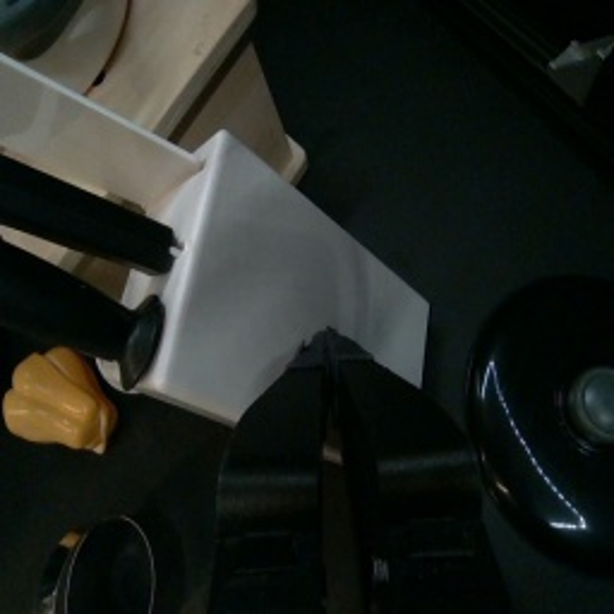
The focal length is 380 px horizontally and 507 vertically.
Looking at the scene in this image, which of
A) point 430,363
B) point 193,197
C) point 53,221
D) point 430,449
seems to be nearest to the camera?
point 430,449

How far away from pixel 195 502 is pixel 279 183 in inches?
6.47

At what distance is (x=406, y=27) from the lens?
27.6 cm

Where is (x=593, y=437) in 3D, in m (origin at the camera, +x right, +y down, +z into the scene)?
(0.128, 0.045, 0.167)

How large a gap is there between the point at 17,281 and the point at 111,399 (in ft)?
0.625

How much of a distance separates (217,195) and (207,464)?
0.510 ft

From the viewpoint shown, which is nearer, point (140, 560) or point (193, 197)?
point (193, 197)

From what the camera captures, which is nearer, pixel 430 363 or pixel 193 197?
pixel 193 197

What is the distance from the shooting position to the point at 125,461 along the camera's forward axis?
24.6 cm

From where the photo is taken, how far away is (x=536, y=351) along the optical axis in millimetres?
191

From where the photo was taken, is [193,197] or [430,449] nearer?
[430,449]

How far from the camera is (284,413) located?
0.090 metres

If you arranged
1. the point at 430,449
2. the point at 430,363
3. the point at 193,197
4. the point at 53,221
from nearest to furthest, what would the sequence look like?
the point at 430,449 < the point at 53,221 < the point at 193,197 < the point at 430,363

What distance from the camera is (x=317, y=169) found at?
0.264 metres

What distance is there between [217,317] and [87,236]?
0.039 meters

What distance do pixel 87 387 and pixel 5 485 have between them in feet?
0.328

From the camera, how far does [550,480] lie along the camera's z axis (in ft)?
0.579

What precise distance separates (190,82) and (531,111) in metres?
0.202

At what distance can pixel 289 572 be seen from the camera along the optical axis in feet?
0.223

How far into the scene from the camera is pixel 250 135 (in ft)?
0.726

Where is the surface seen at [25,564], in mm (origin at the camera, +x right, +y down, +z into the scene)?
(-187, 129, 246)

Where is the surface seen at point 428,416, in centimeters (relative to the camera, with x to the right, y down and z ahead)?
(2.7, 1.9, 8.6)

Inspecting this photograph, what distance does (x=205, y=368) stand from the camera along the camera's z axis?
4.30 inches
